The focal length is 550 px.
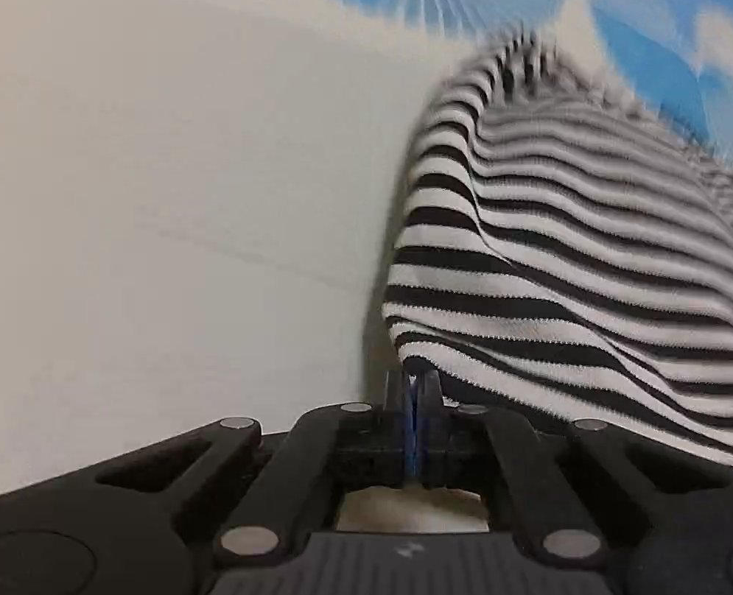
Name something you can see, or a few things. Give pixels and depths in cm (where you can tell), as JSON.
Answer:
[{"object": "black-and-white striped garment", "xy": [636, 273]}, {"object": "blue-and-cream patterned sheet", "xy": [98, 169], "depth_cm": 23.5}]

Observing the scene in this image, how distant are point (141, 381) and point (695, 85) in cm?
50.9

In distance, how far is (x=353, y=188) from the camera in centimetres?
27.0

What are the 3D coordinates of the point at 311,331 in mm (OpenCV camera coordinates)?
(-24, 15, 238)

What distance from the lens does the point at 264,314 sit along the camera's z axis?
235 mm

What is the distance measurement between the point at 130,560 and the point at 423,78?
31.0 centimetres

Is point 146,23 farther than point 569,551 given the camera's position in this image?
Yes

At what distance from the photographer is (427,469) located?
0.339 ft

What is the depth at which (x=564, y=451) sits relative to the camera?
0.09 metres

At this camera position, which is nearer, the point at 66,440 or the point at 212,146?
the point at 66,440

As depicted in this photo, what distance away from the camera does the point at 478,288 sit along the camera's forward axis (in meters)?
0.20

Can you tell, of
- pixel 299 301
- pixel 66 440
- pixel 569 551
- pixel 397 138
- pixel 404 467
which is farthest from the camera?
pixel 397 138

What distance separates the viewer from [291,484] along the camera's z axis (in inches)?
3.11

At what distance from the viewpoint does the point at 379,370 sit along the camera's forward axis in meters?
0.24

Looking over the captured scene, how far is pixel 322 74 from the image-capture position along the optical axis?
29.0 cm

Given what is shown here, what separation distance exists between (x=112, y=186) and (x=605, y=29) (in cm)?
41.2

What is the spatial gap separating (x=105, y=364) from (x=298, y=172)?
130mm

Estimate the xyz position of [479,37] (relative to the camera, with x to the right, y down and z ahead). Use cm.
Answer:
(7.7, -18.0, 34.3)
